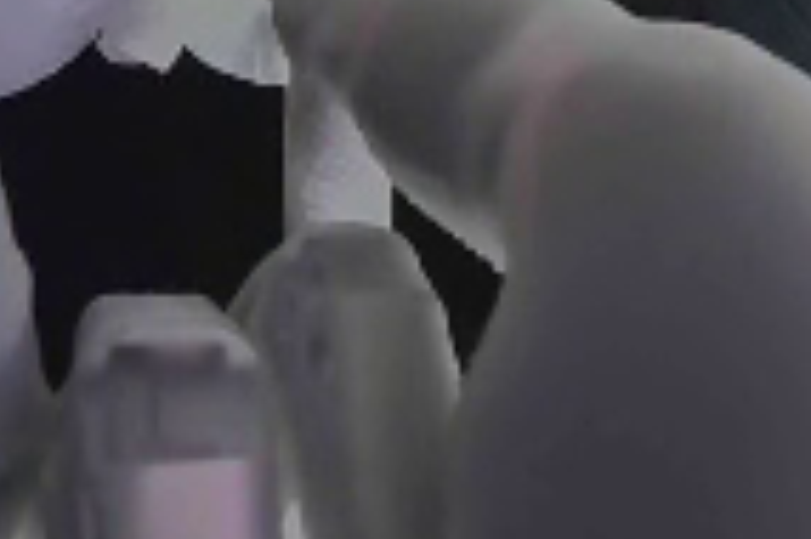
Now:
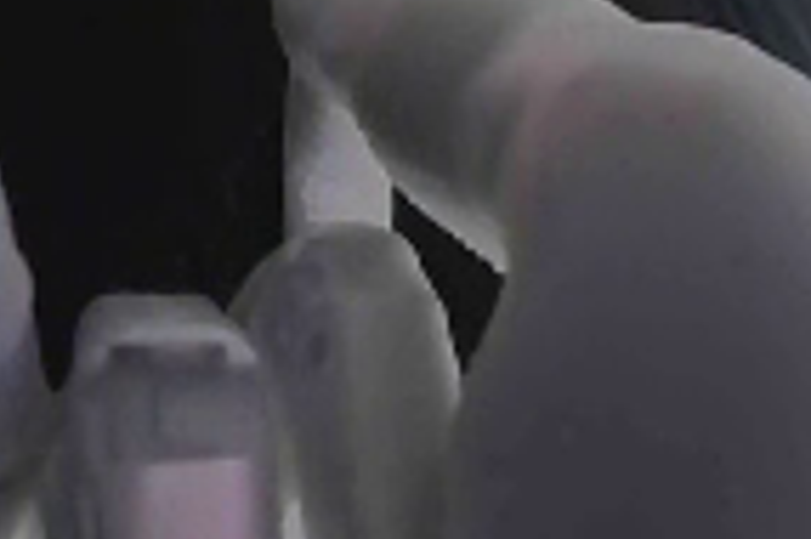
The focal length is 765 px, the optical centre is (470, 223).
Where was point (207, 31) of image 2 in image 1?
[210, 198]
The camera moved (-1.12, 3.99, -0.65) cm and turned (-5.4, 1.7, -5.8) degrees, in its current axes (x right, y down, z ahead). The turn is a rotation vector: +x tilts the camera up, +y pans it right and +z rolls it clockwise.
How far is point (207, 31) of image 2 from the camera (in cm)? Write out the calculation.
Match in image 1: (210, 198)
Lens distortion: too large to triangulate
Depth ≈ 76.4 cm
